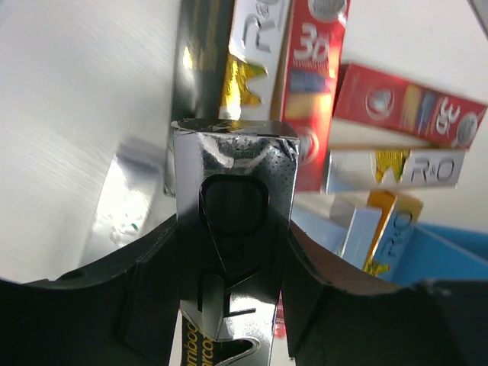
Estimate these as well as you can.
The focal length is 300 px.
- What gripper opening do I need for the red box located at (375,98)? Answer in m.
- Approximately 0.051 m.
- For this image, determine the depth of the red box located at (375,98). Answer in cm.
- It's 30.5 cm away.
